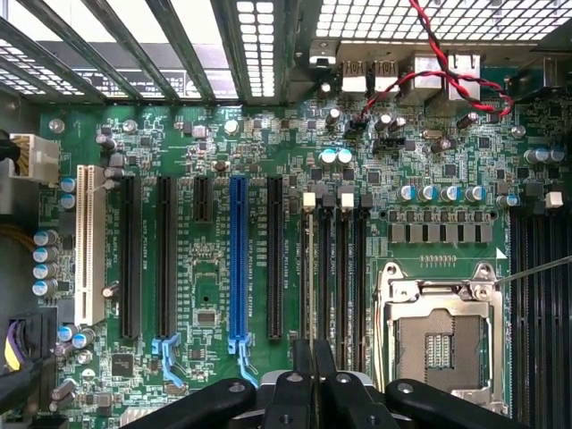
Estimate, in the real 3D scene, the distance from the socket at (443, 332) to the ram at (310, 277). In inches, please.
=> 3.3 in
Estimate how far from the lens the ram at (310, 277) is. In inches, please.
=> 8.0 in
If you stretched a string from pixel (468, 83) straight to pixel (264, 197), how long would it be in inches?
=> 4.9 in
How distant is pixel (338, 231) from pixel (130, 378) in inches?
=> 5.7 in
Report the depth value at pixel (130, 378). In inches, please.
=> 7.8 in
